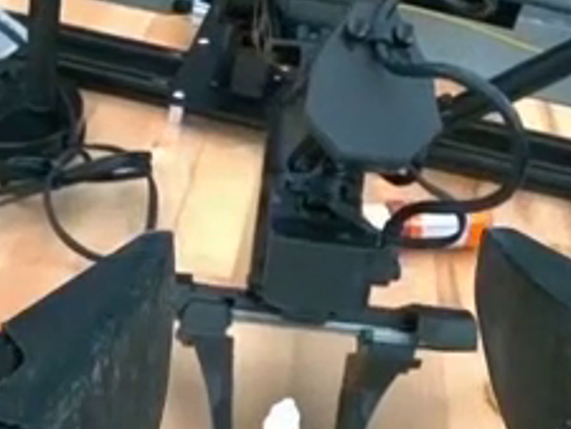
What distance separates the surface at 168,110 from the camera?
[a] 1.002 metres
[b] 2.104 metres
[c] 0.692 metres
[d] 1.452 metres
c
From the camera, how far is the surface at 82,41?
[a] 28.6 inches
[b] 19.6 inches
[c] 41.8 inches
a
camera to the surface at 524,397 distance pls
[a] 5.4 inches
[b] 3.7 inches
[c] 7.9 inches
b
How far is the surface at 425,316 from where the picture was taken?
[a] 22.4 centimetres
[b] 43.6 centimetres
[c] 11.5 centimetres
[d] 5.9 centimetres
b
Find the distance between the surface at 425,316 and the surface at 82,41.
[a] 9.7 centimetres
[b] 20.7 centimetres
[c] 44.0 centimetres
c
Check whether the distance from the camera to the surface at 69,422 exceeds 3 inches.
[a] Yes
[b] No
b
